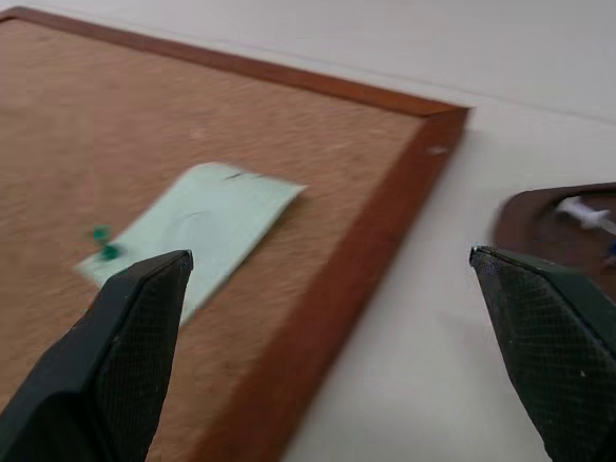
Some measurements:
Question: How far is the point at (242,280) to the point at (12,87)? (in cm) Return JSON.
Answer: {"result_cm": 22.7}

Question: Find the depth of the point at (124,133). (in cm) Return JSON.
Answer: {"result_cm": 21.2}

Question: Camera-to-point at (165,167) range? (in cm) Return JSON.
Answer: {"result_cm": 19.1}

